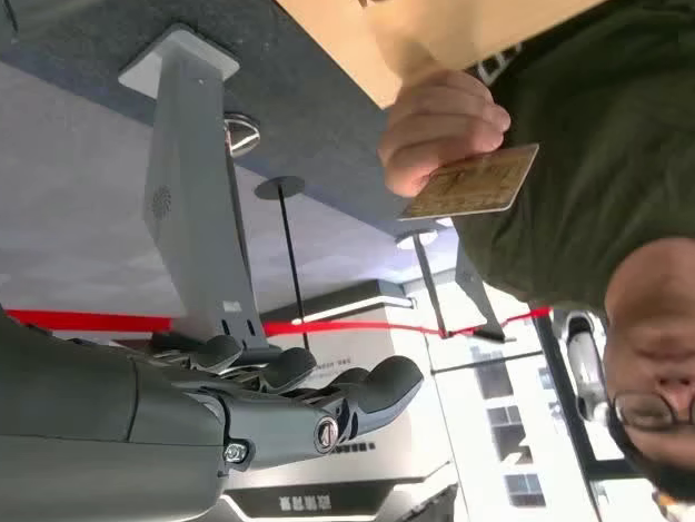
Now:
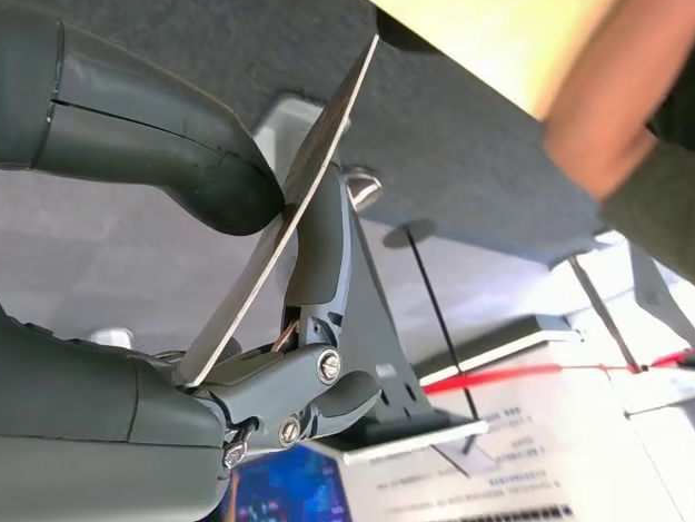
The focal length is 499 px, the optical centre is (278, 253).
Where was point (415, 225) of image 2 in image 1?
[286, 180]
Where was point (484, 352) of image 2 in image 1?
[329, 307]
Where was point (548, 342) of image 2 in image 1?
[384, 304]
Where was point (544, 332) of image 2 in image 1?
[382, 296]
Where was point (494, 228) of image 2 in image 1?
[355, 196]
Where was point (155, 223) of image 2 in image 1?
[18, 129]
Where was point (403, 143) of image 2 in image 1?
[286, 99]
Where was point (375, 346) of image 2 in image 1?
[225, 284]
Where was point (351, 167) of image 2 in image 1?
[234, 113]
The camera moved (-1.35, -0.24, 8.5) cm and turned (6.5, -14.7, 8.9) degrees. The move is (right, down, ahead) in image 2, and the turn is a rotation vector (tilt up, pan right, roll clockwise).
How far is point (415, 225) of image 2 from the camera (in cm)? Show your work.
In image 1: (286, 180)
Lens distortion: small
Without the rotation = (286, 180) rotated by (-6.5, 14.7, -8.9) degrees = (409, 225)
Shift in x = 409 - 415 = -6 px, too small to triangulate
Depth ≈ 285.0 cm
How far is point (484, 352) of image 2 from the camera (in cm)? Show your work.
In image 1: (329, 307)
Lens distortion: small
Without the rotation = (329, 307) rotated by (-6.5, 14.7, -8.9) degrees = (480, 351)
Shift in x = 480 - 484 = -4 px, too small to triangulate
Depth ≈ 595.7 cm
